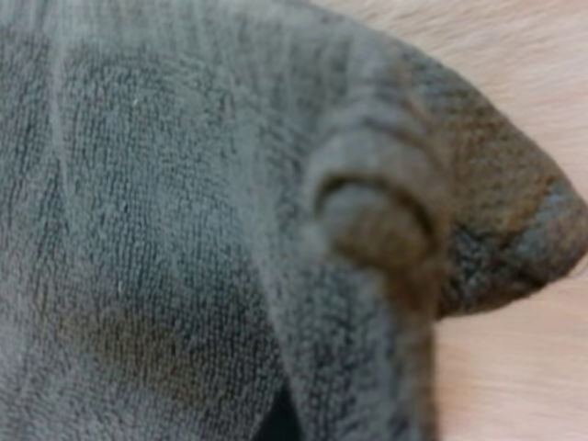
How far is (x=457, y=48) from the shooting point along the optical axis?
7.18 inches

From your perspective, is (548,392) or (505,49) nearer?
(505,49)

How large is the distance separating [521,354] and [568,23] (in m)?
0.12

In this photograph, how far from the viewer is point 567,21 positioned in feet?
0.60

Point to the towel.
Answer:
(184, 231)

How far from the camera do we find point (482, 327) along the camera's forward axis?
0.672ft

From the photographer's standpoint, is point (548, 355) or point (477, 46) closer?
point (477, 46)

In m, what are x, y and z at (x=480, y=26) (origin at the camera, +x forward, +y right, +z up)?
(0.181, 0.058, 0.065)

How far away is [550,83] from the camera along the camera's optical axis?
0.614 feet

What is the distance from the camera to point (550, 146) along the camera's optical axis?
18.0 cm

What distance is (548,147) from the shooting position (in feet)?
0.58

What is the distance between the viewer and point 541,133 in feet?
0.61

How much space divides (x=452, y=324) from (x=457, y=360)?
0.060 feet

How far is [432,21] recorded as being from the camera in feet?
0.59

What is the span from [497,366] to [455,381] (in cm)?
1.7

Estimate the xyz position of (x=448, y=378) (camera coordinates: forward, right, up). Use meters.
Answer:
(0.209, 0.055, -0.055)
